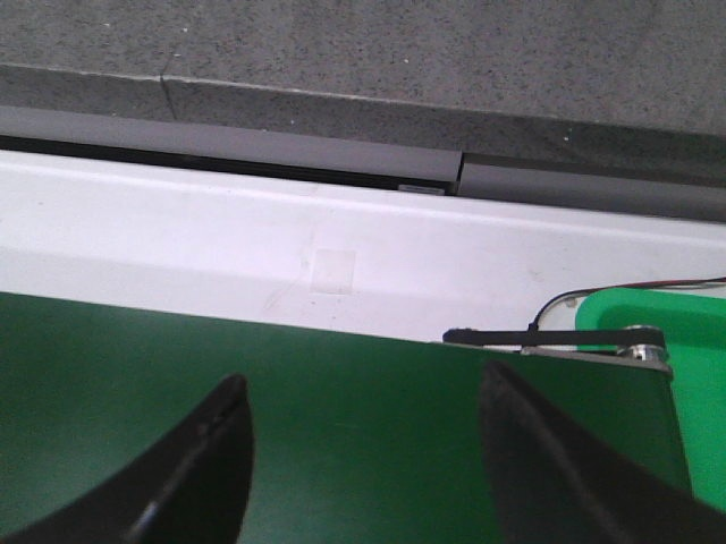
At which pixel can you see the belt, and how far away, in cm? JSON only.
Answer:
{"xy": [342, 409], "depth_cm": 28.0}

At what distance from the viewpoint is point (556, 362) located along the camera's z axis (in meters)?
0.295

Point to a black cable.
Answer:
[542,311]

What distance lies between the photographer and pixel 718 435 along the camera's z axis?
1.128 feet

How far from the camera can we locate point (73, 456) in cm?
26.5

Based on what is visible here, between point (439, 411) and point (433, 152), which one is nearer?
point (439, 411)

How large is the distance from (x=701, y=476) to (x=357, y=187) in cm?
31.0

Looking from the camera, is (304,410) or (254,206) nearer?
(304,410)

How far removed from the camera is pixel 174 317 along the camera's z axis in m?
0.307

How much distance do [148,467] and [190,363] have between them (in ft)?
0.733

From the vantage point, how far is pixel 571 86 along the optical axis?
39.7cm

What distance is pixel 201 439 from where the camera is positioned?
3.34 inches

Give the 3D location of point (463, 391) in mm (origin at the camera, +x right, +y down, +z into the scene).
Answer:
(53, 68, 286)

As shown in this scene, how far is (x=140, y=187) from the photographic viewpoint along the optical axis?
0.458 metres

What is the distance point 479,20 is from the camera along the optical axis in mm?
444

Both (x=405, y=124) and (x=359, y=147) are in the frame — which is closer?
(x=405, y=124)

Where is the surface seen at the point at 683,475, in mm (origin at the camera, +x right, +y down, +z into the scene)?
(153, 102, 265)

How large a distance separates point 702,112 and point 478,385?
0.256 metres

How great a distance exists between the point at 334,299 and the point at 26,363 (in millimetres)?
187
